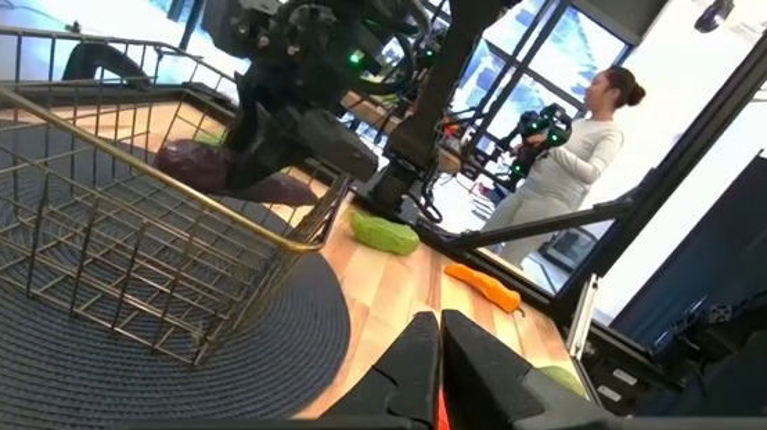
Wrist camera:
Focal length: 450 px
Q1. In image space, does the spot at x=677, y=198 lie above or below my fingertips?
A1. Above.

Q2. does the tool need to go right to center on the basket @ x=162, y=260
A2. No.

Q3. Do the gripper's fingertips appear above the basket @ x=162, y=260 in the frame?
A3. No.

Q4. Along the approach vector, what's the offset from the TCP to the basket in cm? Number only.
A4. 24.3

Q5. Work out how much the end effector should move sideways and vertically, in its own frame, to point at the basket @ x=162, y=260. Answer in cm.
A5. left by 20.1, then down by 7.4

